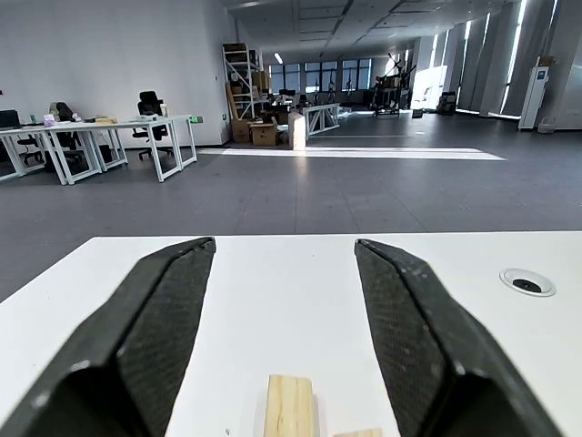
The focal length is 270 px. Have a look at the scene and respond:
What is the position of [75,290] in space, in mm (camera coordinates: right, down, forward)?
(-299, 80, 382)

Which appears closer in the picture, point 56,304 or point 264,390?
point 264,390

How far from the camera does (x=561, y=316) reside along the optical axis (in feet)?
0.994

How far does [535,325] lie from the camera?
0.965 feet

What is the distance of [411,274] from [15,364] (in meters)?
0.397

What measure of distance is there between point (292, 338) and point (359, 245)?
225 mm

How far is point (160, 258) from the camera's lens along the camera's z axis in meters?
0.072

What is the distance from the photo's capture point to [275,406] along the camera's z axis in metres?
0.204

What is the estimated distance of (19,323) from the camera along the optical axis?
0.328 metres

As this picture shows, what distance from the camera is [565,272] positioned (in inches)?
14.54

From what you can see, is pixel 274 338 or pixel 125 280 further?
pixel 274 338

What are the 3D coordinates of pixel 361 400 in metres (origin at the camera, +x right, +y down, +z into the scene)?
(0.059, 0.140, 0.232)

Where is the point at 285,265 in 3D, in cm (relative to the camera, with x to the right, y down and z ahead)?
(-1.0, 4.9, 41.5)

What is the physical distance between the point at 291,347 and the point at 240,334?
59mm

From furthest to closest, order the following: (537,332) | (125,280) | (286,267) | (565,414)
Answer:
1. (286,267)
2. (537,332)
3. (565,414)
4. (125,280)

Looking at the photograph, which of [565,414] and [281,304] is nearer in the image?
[565,414]

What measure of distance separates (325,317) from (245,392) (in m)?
0.118

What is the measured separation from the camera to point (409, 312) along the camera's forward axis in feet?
0.202

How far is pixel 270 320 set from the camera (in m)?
0.317

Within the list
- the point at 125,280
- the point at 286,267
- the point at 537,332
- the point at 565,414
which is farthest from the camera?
the point at 286,267

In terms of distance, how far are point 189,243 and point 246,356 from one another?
0.223m

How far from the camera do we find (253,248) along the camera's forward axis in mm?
466

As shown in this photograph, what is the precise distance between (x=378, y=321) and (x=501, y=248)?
18.39 inches
